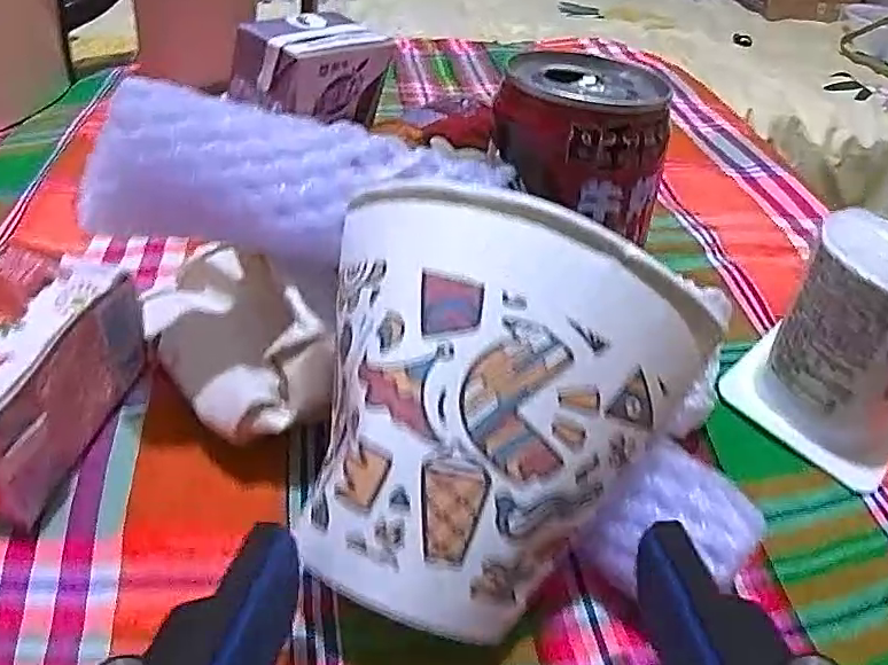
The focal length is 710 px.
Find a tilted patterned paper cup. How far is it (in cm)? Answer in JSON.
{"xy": [481, 409], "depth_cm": 12.3}
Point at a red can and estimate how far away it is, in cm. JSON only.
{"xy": [583, 139], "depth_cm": 17.4}
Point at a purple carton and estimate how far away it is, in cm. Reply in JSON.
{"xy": [316, 71], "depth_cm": 23.2}
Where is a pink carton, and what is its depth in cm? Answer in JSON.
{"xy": [12, 375], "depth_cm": 14.3}
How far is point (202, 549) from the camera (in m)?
0.154
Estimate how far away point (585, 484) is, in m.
0.130
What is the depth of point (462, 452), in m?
0.122
